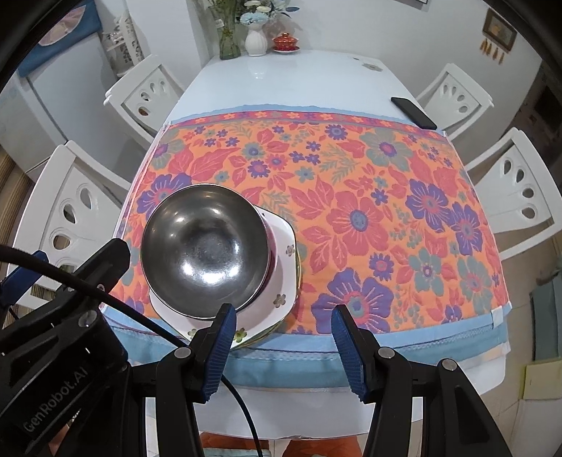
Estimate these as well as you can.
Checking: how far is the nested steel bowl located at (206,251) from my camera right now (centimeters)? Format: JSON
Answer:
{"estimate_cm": 20.0}
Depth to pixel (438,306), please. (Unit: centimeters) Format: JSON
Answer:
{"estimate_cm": 26.4}
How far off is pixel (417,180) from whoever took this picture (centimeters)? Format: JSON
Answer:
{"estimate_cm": 37.9}
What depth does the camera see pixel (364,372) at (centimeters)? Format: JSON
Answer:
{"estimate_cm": 6.4}
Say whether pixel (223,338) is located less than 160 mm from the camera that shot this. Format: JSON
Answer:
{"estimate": true}
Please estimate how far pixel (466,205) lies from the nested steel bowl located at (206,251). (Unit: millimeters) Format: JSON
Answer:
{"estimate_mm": 490}
